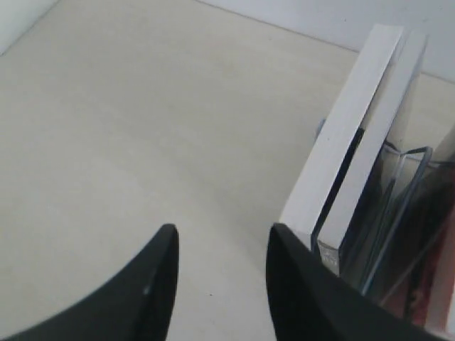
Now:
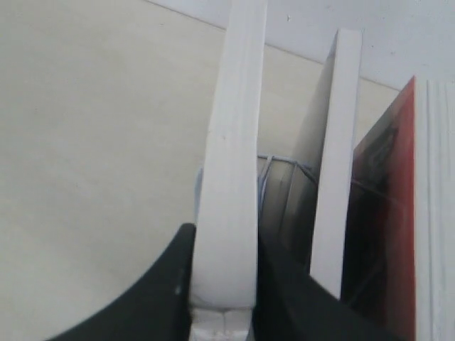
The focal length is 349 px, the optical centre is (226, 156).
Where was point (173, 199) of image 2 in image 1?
[276, 182]
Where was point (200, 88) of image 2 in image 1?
[303, 91]
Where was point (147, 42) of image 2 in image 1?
[258, 53]
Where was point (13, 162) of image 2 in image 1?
[153, 146]
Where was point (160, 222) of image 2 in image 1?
[265, 199]
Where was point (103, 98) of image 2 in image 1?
[221, 99]
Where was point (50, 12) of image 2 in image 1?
[181, 31]
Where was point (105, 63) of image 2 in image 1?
[223, 71]
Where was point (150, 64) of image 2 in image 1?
[260, 71]
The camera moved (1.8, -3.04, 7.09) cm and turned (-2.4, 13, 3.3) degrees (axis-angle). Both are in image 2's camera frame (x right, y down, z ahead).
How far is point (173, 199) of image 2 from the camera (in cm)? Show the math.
Same point in image 1: (276, 182)
Lens distortion: small
With the camera's turn undone = (276, 182) rotated by (2.4, -13, -3.3) degrees = (197, 167)
Parallax in y = 167 - 199 = -32 px
Pixels from centre = 167 - 156 = 11 px
Depth = (focal length * move down - pixels from centre * move ahead) / parallax = (349 * (-3.04) - 11 * 7.09) / (-32) = (-1060.96 - 77.99) / (-32) = -1138.95 / (-32) = 35.6 cm
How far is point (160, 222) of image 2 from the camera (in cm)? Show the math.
Same point in image 1: (265, 199)
Lens distortion: small
With the camera's turn undone = (265, 199) rotated by (2.4, -13, -3.3) degrees = (187, 184)
Parallax in y = 184 - 222 = -38 px
Pixels from centre = 184 - 156 = 28 px
Depth = (focal length * move down - pixels from centre * move ahead) / parallax = (349 * (-3.04) - 28 * 7.09) / (-38) = (-1060.96 - 198.52) / (-38) = -1259.48 / (-38) = 33.1 cm
